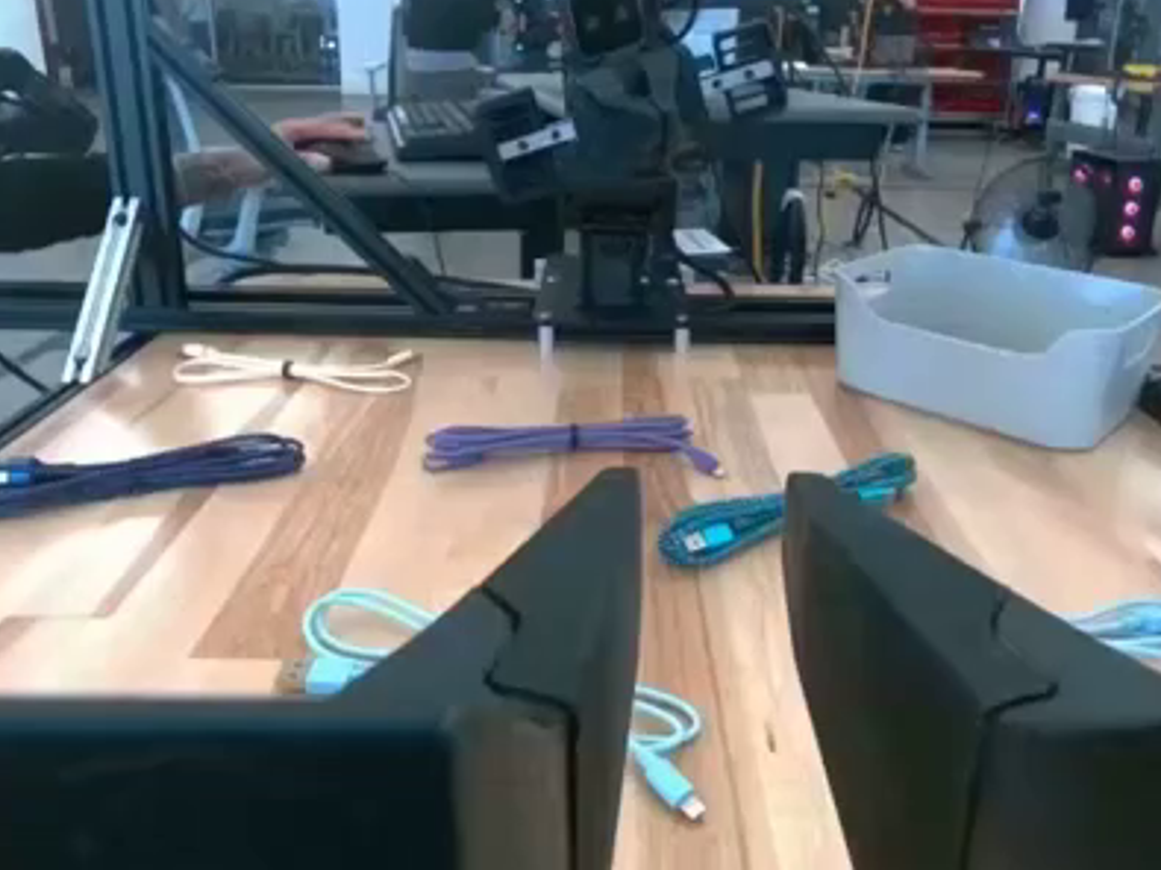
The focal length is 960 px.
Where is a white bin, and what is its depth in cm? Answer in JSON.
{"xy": [1044, 380], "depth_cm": 58.2}
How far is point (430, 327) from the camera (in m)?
0.762
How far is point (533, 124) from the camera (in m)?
0.571
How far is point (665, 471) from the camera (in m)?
0.551
